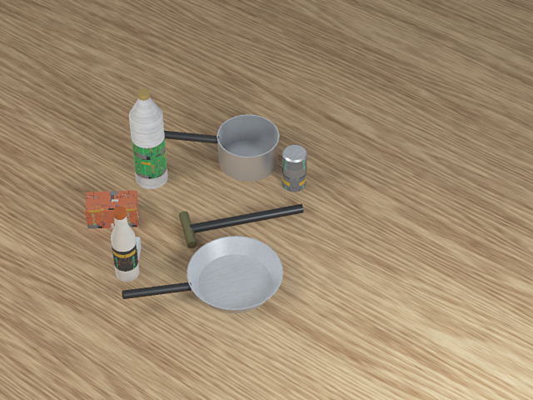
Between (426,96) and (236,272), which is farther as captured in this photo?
(426,96)

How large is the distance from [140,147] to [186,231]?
0.829ft

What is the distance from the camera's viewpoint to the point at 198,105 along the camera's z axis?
337.5cm

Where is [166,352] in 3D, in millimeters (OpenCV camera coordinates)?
(-238, 366, 2766)

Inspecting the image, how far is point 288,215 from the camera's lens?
3064 mm

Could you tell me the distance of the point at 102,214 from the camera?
3.002m

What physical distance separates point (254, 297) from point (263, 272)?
0.276 ft

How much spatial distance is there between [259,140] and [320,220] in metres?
0.340

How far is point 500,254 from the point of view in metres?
2.985

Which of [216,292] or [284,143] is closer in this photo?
[216,292]

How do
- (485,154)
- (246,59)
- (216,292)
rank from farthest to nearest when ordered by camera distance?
(246,59) > (485,154) > (216,292)

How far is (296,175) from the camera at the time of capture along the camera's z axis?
10.114 ft

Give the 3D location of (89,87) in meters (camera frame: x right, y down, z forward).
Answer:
(-0.525, -0.332, 3.425)

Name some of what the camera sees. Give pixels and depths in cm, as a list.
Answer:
- pan (227,275): 292.7 cm
- hammer (231,221): 303.0 cm

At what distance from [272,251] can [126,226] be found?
38.5cm

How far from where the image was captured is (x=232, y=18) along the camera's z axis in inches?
143.97

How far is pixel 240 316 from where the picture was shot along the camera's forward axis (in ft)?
9.328

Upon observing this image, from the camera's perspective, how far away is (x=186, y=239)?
2.991 meters
